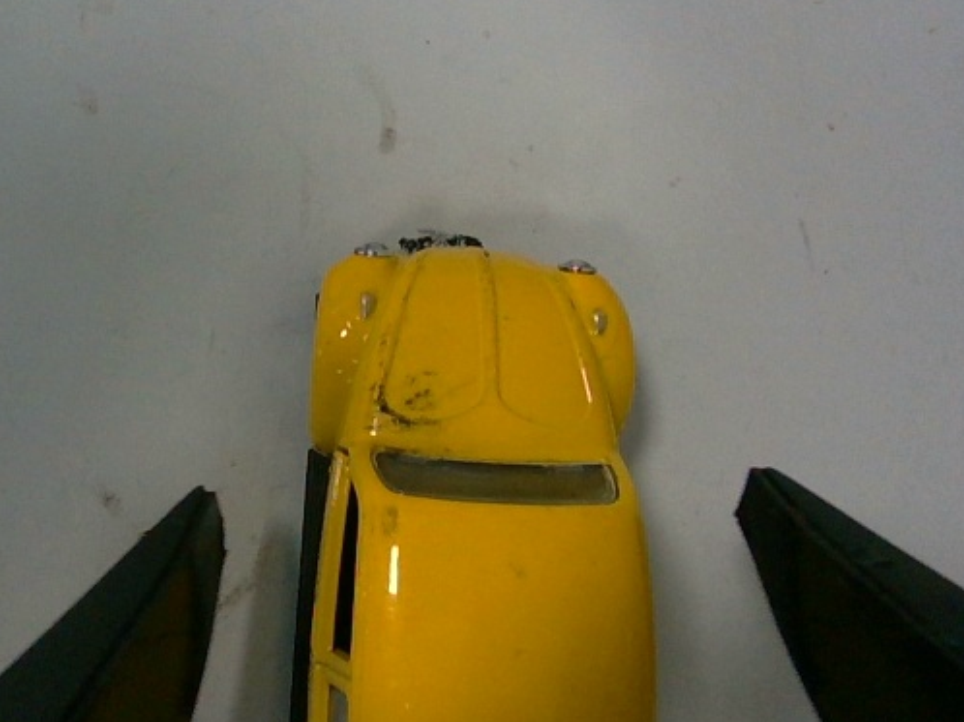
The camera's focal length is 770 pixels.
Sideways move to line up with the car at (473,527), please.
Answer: The left-right offset of the car at (473,527) with respect to the end effector is 3 mm right.
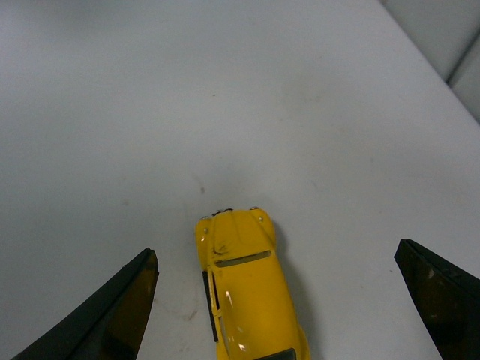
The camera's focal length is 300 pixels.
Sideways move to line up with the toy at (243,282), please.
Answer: The left-right offset of the toy at (243,282) with respect to the end effector is 6 mm left.
